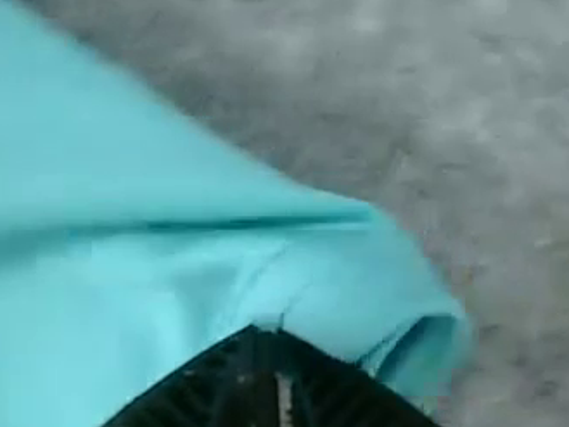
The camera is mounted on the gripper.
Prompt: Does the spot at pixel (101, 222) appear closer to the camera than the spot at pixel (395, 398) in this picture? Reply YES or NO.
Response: NO

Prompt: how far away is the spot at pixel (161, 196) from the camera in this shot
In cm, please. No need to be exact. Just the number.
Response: 14

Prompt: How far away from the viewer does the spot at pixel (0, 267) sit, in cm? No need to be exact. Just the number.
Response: 15

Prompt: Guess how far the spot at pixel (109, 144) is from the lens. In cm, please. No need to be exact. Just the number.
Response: 14

